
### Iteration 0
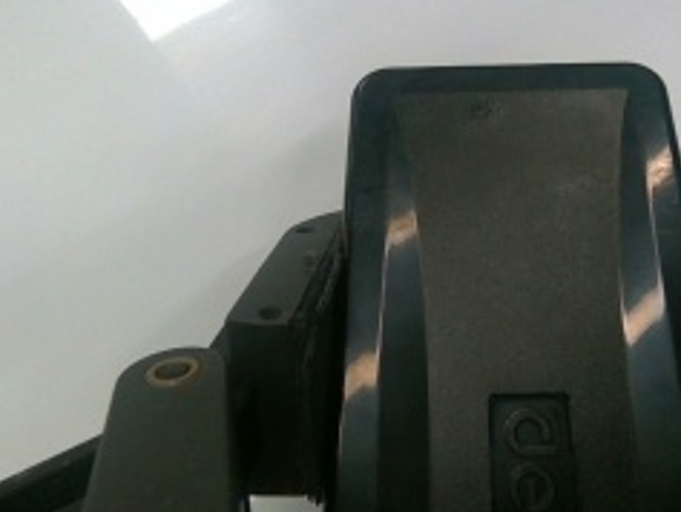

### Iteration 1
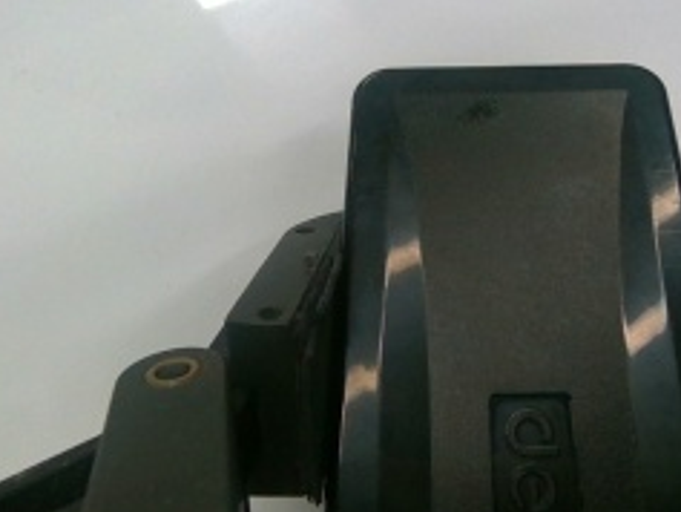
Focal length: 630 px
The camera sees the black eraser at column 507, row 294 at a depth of 3.0 inches.
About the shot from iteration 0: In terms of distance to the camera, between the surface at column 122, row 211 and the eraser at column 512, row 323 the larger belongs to the surface at column 122, row 211.
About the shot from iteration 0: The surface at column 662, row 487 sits 2.5 inches from the camera.
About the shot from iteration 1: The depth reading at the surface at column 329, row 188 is 5.1 inches.
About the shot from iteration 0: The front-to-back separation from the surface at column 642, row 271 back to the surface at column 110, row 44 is 3.2 inches.
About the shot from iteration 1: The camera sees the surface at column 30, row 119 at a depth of 5.7 inches.
